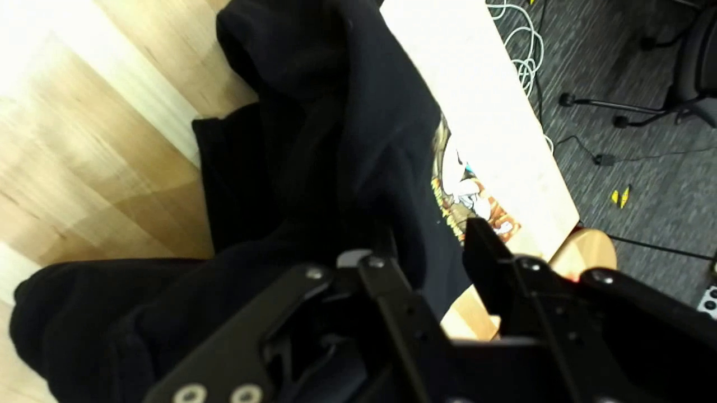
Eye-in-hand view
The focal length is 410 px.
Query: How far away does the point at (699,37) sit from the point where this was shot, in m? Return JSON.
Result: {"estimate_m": 1.716}
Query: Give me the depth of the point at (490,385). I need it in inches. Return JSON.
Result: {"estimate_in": 3.2}
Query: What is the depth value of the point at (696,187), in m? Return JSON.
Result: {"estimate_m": 2.976}
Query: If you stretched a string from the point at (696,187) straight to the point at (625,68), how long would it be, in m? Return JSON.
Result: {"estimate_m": 1.346}
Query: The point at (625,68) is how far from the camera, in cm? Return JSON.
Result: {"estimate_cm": 228.6}
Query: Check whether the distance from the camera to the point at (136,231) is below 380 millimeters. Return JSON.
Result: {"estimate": true}
